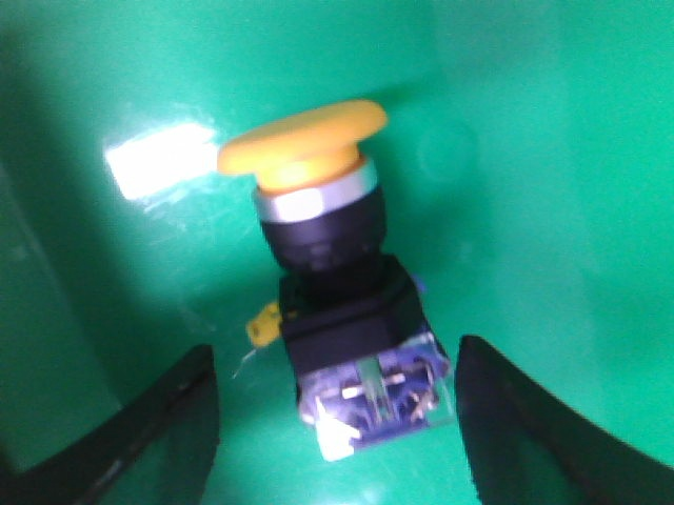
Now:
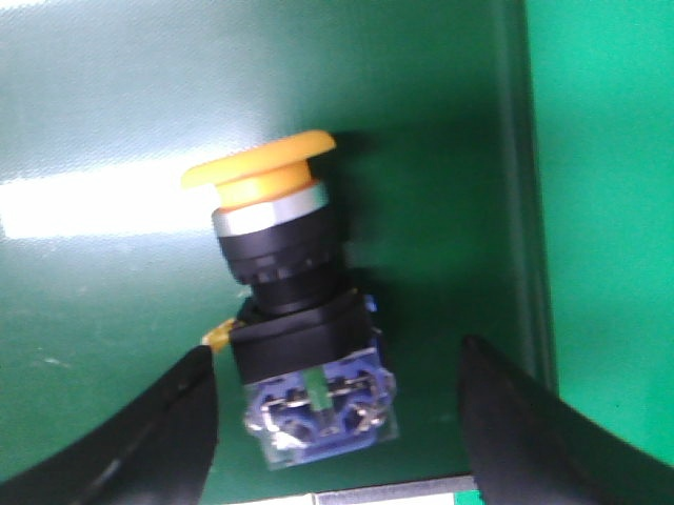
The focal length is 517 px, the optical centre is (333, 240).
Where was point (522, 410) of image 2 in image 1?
on the gripper
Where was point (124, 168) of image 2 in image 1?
out of view
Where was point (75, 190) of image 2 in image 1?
out of view
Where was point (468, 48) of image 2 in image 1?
out of view
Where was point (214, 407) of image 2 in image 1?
on the gripper
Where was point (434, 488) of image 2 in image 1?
out of view
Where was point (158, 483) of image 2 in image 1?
on the gripper
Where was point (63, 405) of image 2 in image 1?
out of view
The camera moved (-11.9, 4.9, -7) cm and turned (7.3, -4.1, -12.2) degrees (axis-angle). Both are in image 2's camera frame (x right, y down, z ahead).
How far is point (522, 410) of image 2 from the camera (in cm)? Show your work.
Same point in image 1: it moves with the camera, so can't triangulate
Depth by eye ≈ 8.3 cm
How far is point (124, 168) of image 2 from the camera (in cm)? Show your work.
Same point in image 1: out of view, so can't triangulate
Depth by eye ≈ 14.0 cm
